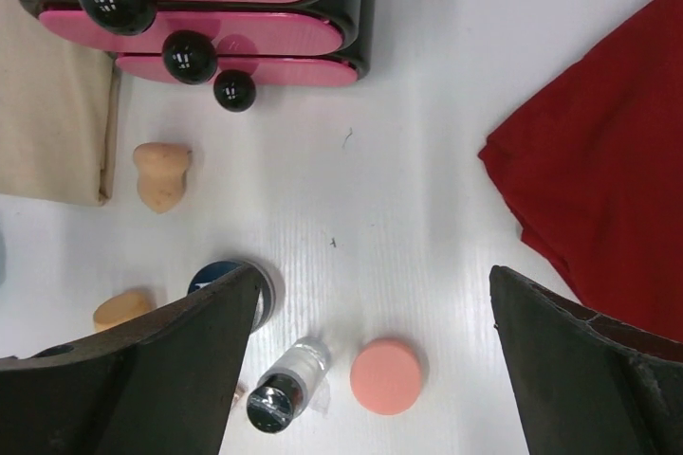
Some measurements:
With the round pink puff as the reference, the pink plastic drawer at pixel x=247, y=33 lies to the left in the picture.
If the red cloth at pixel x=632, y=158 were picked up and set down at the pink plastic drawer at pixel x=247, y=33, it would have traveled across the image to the left.
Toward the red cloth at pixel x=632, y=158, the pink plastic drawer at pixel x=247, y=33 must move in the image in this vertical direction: down.
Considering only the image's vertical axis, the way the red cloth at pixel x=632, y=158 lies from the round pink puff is up.
